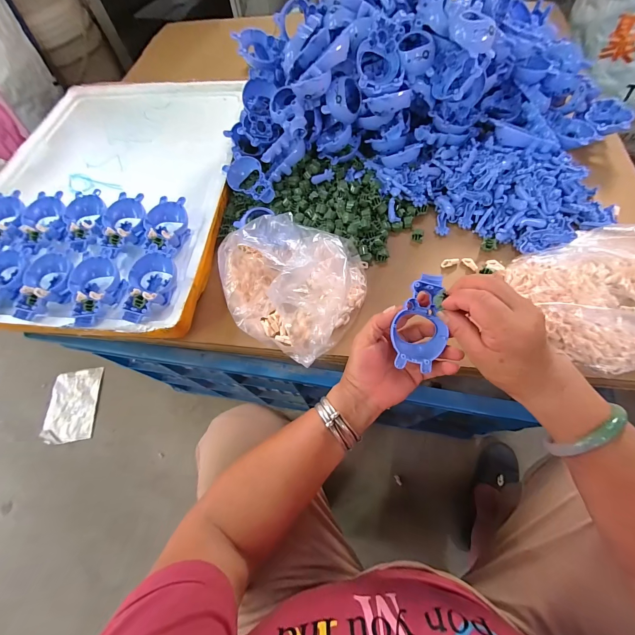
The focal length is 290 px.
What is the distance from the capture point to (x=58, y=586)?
686 mm

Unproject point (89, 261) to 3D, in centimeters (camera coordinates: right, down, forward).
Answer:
(-30.8, -7.7, 40.2)

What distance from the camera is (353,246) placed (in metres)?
0.41

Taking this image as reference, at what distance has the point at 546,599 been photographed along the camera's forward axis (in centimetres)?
30.1

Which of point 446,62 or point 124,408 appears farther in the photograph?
point 124,408

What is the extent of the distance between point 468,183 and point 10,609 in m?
1.29

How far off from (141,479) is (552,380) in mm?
879

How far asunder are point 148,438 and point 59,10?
140.5 cm

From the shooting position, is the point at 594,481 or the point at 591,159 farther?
the point at 591,159

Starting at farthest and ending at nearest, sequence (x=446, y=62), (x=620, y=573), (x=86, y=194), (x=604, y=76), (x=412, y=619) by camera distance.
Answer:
(x=604, y=76)
(x=86, y=194)
(x=446, y=62)
(x=620, y=573)
(x=412, y=619)

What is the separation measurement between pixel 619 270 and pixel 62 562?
1221mm

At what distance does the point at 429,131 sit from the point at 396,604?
569 mm

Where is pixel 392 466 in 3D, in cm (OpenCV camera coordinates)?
(18.5, 36.1, 72.3)

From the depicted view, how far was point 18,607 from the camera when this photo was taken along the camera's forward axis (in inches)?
27.30

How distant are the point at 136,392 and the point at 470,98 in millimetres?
1006

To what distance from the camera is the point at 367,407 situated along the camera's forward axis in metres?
0.31

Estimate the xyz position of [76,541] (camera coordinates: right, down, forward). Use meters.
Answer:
(-0.569, 0.527, 0.721)

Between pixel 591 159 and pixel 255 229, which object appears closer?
pixel 255 229

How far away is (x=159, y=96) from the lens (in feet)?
1.91

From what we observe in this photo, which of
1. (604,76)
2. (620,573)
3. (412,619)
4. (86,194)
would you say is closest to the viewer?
(412,619)

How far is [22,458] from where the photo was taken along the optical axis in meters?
0.78

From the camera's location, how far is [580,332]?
34.8 centimetres

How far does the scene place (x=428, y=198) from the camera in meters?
0.45
